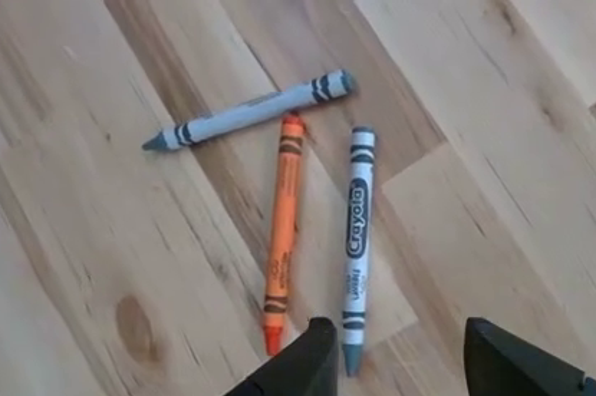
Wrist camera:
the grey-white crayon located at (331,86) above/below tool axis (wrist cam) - Up: 6 cm.
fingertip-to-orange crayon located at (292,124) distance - 10 cm.
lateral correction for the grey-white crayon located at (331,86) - Left: 2 cm.
